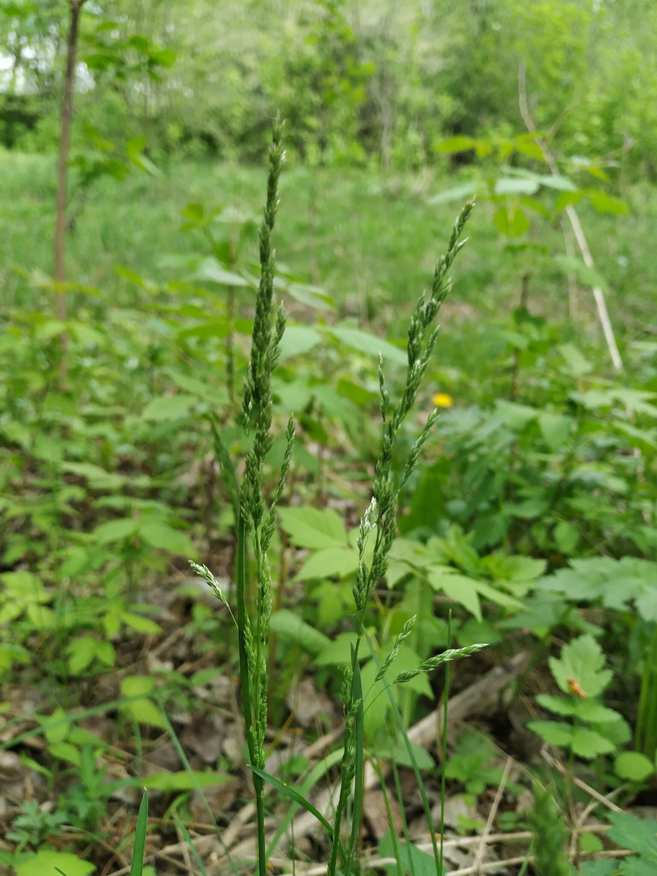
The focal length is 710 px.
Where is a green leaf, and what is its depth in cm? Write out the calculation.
Pixel: (293, 796)
Opposite edges: (249, 764), (332, 828)
Size in pixels = √((332 − 249)² + (828 − 764)²) = 105 px
Physical size ≈ 3.9 cm
Distance = focal length × physical size ÷ size in pixels = 710 × 3.9 ÷ 105 = 26.4 cm
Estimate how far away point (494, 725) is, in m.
0.541
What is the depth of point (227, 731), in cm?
54.7
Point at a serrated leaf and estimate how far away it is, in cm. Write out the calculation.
Pixel: (581, 667)
Opposite edges: (561, 652), (606, 685)
Size in pixels = √((606 − 561)² + (685 − 652)²) = 56 px
Physical size ≈ 3.5 cm
Distance = focal length × physical size ÷ size in pixels = 710 × 3.5 ÷ 56 = 44.4 cm
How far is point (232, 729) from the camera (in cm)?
54.8
